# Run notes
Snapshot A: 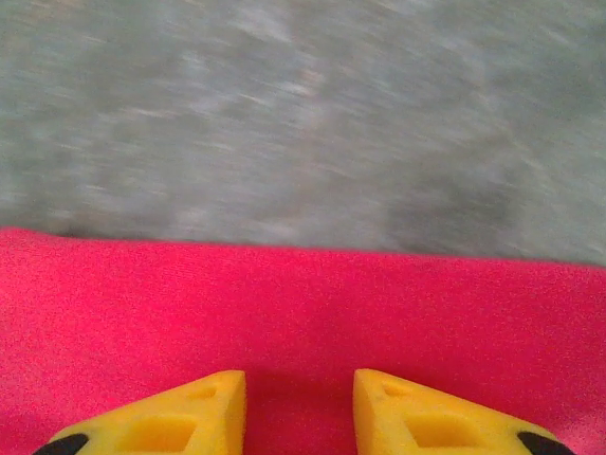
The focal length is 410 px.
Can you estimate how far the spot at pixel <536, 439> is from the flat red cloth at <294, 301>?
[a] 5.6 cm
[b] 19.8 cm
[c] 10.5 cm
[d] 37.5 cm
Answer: a
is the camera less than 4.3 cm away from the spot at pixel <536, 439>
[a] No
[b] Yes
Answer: a
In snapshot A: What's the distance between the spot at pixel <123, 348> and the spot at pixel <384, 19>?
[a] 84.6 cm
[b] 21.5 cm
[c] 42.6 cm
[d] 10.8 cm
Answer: d
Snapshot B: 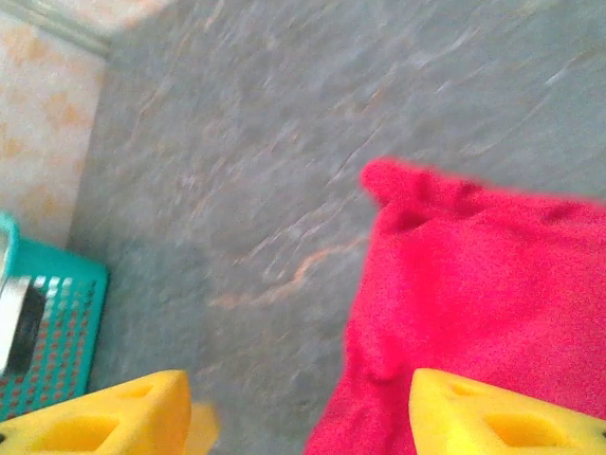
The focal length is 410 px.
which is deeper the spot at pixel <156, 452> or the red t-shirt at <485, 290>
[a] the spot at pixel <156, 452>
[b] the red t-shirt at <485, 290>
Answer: b
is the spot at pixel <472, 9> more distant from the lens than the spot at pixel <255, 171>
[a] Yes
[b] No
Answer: b
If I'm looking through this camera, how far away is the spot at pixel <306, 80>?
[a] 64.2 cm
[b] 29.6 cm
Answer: b
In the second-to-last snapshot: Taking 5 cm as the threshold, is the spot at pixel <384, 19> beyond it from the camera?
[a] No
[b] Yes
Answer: b
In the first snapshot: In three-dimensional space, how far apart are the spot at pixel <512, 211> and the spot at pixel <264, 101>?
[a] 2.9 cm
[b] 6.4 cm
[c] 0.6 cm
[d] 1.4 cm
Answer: b
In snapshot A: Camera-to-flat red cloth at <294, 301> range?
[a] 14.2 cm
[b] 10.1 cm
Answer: b
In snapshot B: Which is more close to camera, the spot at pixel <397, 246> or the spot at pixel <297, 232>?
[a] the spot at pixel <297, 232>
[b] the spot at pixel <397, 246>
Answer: b
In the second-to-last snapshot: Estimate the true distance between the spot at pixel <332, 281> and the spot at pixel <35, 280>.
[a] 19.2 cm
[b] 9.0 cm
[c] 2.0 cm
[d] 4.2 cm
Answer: b
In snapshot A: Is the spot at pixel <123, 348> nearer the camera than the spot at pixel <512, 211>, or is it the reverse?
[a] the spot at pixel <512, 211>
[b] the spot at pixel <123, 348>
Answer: a
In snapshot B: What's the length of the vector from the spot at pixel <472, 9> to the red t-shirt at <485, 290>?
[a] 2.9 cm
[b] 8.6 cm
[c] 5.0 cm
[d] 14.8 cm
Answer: d
